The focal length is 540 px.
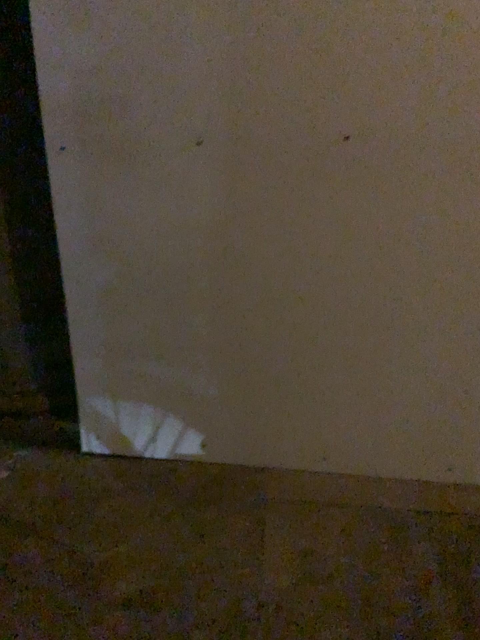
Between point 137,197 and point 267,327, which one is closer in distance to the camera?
point 137,197

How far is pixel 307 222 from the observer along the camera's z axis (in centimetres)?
156

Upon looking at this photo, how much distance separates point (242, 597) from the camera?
1.40m

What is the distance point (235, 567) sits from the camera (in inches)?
58.2

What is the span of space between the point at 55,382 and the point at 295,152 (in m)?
1.21

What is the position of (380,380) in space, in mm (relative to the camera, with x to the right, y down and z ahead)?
(455, 216, 1727)

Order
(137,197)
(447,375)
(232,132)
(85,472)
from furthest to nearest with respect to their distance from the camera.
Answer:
(85,472) → (447,375) → (137,197) → (232,132)

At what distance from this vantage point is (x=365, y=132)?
1.45 m

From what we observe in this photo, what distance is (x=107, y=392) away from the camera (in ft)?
6.14

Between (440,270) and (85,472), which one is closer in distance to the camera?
(440,270)

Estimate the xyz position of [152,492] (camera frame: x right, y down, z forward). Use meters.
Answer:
(-0.28, 0.59, 1.75)

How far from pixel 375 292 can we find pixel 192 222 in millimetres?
588

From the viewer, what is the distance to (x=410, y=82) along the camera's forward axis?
4.56 ft

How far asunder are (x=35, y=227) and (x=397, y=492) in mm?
1490

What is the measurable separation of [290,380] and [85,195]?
87cm

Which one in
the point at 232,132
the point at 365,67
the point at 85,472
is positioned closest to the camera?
the point at 365,67

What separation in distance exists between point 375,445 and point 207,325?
70 centimetres

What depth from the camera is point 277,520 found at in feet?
5.37

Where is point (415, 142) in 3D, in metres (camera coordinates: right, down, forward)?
(0.47, -0.46, 1.44)

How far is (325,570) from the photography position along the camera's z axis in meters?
1.47

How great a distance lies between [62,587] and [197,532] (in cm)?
39

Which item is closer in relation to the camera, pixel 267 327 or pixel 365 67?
pixel 365 67

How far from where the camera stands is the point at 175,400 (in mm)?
1847
